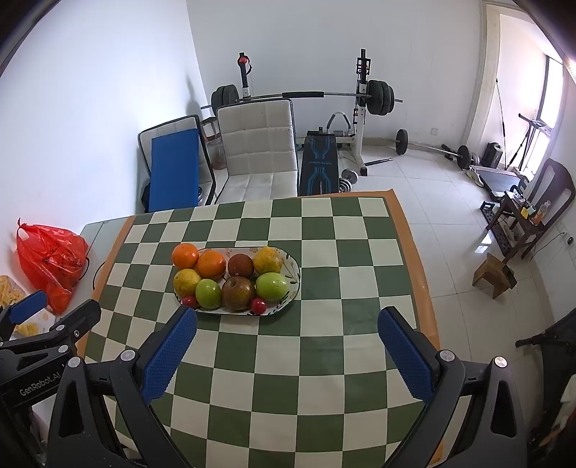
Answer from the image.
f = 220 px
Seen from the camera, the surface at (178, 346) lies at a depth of 8.7 centimeters.
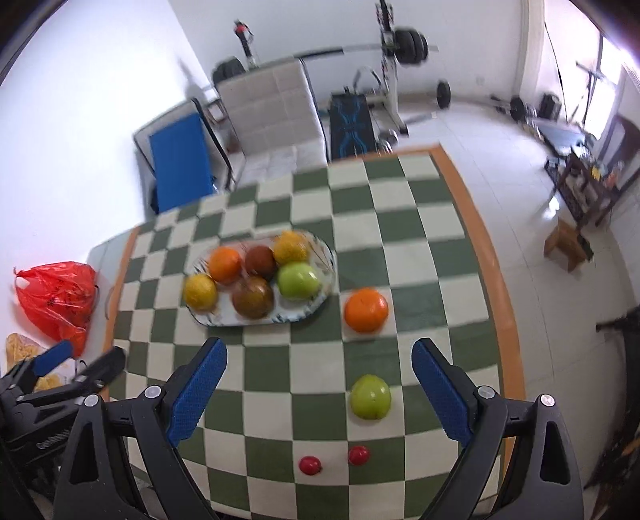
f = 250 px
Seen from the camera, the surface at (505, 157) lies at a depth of 131.7 centimeters.
